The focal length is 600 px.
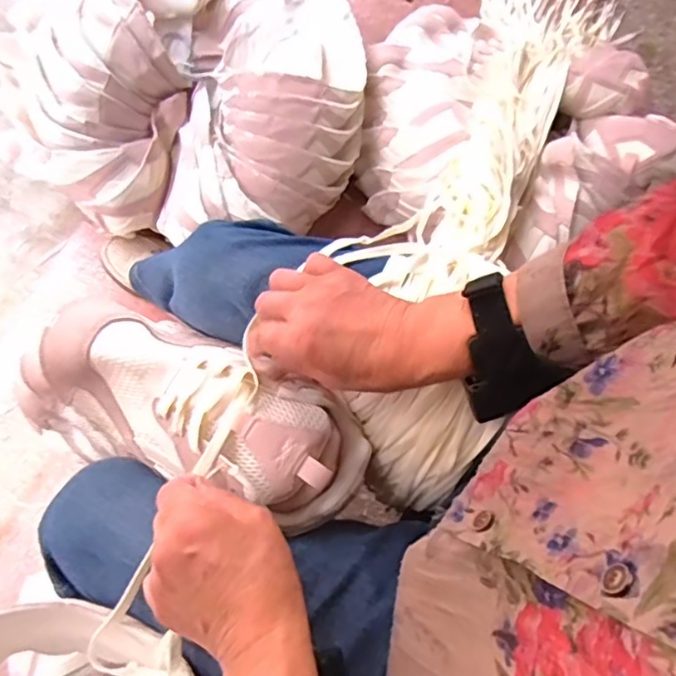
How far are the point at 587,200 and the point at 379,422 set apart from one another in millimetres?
517

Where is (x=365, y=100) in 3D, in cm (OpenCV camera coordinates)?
(4.0, -34.1, 86.5)

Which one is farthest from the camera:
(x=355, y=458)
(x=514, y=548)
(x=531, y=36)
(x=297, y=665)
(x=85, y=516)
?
(x=531, y=36)

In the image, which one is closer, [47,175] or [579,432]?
[579,432]

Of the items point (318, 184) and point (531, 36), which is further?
point (531, 36)

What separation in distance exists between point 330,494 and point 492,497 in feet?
0.558

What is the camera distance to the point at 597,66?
0.823 metres

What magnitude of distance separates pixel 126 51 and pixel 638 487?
76.2cm

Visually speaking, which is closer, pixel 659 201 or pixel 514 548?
pixel 514 548

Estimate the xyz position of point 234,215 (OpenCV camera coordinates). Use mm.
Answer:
(-134, -159, 784)

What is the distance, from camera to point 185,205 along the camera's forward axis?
30.90 inches

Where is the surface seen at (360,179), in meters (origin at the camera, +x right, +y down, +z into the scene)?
(0.035, -0.239, 0.914)

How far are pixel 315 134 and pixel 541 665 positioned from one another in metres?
0.687

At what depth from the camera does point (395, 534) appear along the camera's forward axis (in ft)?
1.461

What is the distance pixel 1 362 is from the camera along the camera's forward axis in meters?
0.876

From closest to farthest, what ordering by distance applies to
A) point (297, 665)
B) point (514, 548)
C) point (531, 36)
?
point (514, 548) → point (297, 665) → point (531, 36)

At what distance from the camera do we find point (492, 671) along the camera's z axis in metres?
0.259

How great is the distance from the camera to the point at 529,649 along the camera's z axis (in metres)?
0.241

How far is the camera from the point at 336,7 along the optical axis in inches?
32.30

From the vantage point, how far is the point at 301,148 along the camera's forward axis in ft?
2.560

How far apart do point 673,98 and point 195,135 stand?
2.577ft

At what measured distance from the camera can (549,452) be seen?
28.3cm

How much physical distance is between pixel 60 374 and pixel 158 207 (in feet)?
1.596
